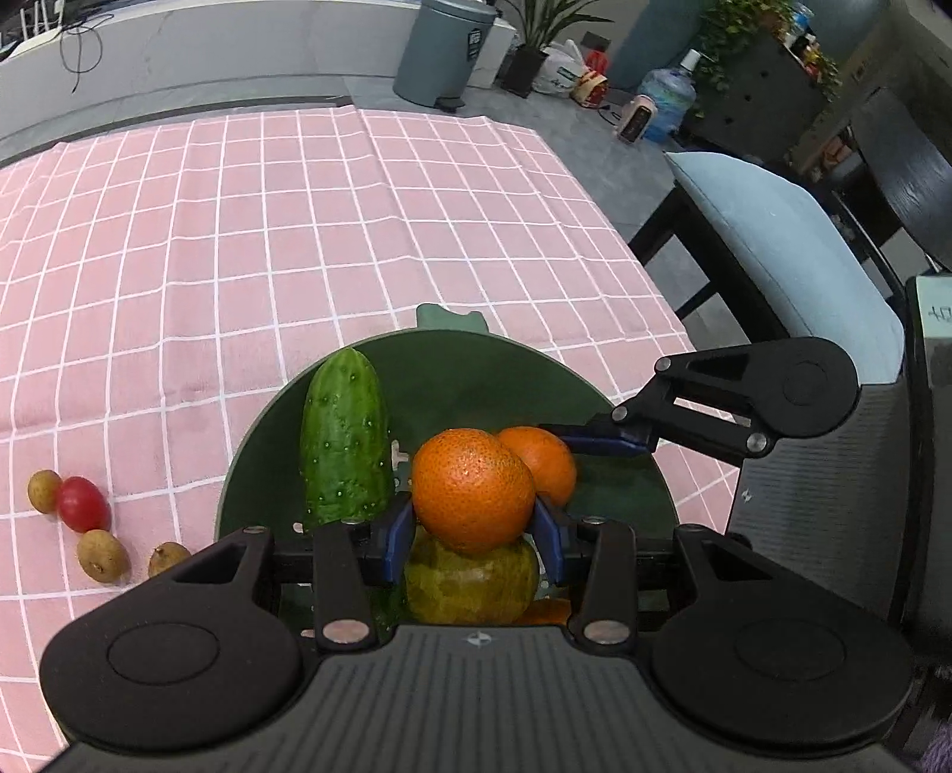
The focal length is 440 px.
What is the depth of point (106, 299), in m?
0.211
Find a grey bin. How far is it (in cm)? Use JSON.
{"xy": [443, 50], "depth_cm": 105.8}
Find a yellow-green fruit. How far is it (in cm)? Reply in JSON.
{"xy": [469, 580], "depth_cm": 15.2}
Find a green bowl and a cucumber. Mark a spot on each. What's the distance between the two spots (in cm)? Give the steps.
Green bowl: pixel (440, 369), depth ≈ 20.6 cm
Cucumber: pixel (347, 440), depth ≈ 14.6 cm
Gap across the image ≈ 3.9 cm
Depth gap = 20.6 − 14.6 = 6.0 cm
Total distance = √(gap across the image² + depth gap²) = √(3.9² + 6.0²) = 7.2 cm
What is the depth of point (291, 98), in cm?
105.9
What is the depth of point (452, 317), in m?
0.196
